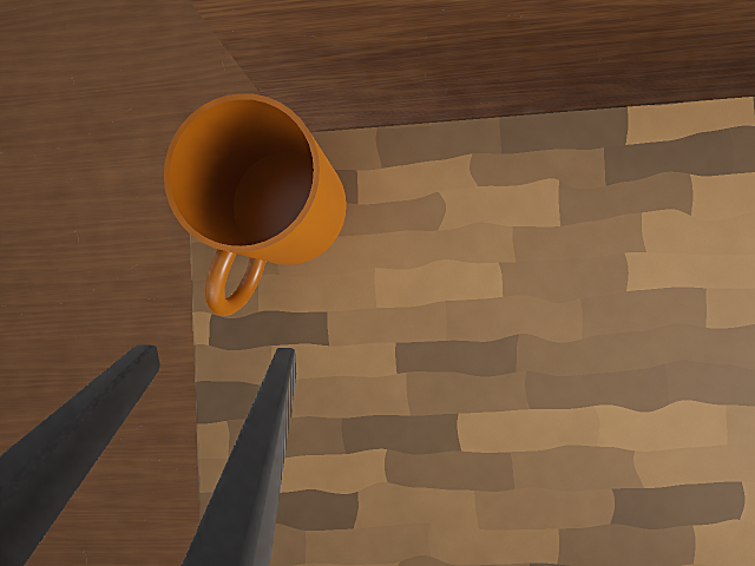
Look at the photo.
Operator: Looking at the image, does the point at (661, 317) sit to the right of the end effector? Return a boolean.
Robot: true
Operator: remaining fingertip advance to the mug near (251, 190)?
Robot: That'd be 21.0cm.
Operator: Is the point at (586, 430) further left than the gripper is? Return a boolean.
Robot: false
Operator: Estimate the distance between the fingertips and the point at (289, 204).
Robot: About 20.5cm straight-line.
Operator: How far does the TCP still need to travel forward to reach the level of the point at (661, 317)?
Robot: Approximately 16.0cm.
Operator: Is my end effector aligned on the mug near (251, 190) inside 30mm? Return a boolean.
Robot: false
